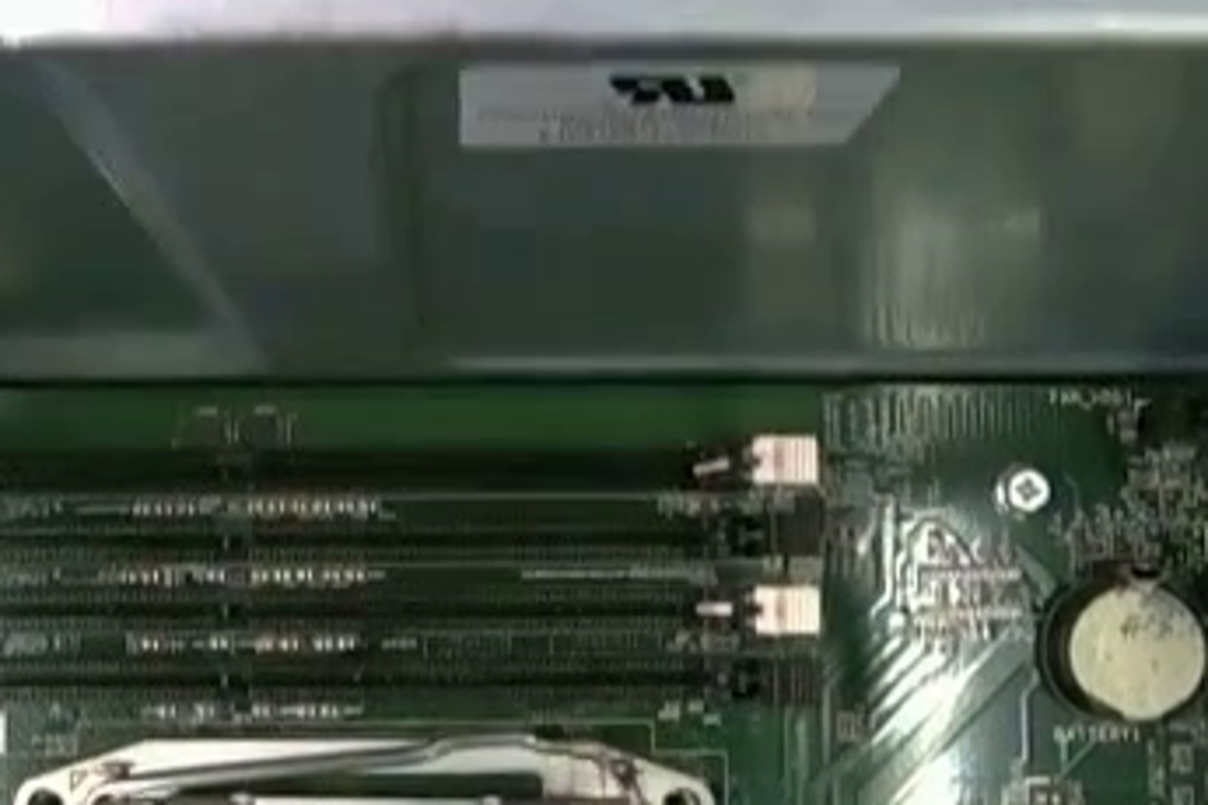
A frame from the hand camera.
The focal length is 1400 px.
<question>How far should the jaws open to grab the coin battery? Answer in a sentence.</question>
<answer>Measured across, the coin battery comes to 1.0 in.</answer>
